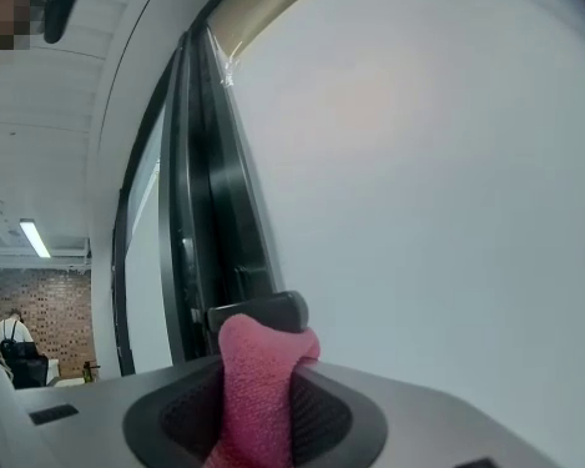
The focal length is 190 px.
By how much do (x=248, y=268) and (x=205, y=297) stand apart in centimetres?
6.3

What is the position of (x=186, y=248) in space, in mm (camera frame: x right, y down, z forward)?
(-138, 17, 220)

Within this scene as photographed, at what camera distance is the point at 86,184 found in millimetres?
1237

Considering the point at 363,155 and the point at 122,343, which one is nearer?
the point at 363,155

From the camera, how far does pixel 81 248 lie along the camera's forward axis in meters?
2.02

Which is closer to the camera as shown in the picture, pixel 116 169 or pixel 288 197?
pixel 288 197

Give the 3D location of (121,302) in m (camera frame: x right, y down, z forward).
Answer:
(-1.464, 0.561, 1.138)

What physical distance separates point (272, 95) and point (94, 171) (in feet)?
6.93

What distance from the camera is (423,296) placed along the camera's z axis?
11.8 cm

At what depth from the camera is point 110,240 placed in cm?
188.2

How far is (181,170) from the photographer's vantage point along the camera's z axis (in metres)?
0.27

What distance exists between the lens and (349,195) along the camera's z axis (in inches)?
6.33

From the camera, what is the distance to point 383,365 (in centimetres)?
12.0

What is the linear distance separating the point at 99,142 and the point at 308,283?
1989 mm

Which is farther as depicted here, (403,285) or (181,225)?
(181,225)

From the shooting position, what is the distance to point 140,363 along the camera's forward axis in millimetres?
778

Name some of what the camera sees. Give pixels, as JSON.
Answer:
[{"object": "glass door", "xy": [443, 196]}, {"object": "pink cloth", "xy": [253, 436]}]

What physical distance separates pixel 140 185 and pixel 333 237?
1667 millimetres
